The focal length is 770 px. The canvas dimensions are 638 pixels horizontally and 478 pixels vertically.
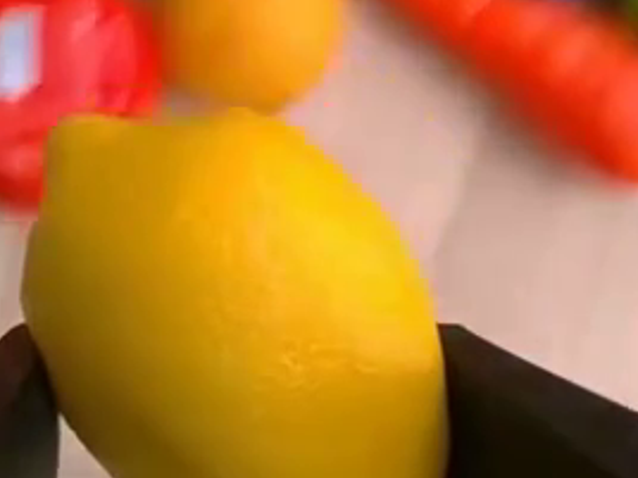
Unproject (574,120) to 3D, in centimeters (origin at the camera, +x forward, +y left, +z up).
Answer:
(25.3, -7.5, 3.6)

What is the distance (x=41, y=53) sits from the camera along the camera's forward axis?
7.49 inches

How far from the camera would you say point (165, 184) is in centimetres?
8.5

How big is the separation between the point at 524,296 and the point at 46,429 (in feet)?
0.75

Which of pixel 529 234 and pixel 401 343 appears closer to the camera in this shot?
pixel 401 343

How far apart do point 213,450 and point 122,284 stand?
0.068 feet

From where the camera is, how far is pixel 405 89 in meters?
0.27

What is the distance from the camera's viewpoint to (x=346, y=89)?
0.869ft

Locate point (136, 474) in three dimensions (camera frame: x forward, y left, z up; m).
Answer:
(0.090, 0.022, -0.028)

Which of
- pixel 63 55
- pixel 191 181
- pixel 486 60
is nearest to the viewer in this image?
pixel 191 181

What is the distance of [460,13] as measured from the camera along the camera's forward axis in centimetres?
24.9

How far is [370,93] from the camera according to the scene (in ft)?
0.88

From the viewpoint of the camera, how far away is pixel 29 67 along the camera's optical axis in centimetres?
18.9

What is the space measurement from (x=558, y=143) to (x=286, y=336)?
20.2 cm

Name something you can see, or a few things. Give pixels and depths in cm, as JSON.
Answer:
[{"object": "yellow lemon", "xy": [229, 348], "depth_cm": 8.3}]

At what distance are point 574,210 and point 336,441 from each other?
8.58 inches

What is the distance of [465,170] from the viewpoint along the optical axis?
0.28m

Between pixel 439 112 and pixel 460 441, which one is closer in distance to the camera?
pixel 460 441
